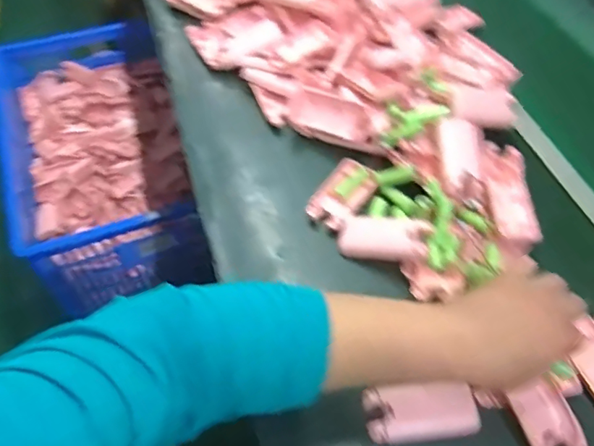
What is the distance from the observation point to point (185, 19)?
2.485 ft

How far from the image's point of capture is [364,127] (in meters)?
0.58

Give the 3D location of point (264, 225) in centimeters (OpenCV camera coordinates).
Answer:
(-3.6, 0.3, 55.9)

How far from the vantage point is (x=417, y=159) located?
56.9cm

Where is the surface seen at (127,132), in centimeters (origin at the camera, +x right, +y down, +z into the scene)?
(-42.6, -22.7, 126.6)

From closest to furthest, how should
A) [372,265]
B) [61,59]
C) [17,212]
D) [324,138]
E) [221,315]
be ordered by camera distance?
[221,315] → [372,265] → [324,138] → [17,212] → [61,59]

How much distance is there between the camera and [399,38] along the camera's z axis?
2.161 feet

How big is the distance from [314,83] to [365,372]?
1.297ft

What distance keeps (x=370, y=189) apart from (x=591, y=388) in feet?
0.94

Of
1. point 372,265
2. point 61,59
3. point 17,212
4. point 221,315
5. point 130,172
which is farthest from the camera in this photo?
point 61,59

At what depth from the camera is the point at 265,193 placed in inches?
22.82

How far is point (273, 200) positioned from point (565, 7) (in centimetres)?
69.4

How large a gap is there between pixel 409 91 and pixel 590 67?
0.52 m

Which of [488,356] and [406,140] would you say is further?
[406,140]

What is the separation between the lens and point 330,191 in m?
0.57

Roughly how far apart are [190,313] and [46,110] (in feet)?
3.99

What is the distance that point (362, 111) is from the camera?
0.59m

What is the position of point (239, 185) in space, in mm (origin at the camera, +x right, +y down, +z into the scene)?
(-66, -43, 579)

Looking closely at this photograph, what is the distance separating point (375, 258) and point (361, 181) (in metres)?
0.10

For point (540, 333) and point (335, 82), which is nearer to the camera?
point (540, 333)

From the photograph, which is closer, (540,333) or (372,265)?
(540,333)

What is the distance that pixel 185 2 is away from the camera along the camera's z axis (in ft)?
2.48

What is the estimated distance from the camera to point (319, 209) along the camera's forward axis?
55.0 cm
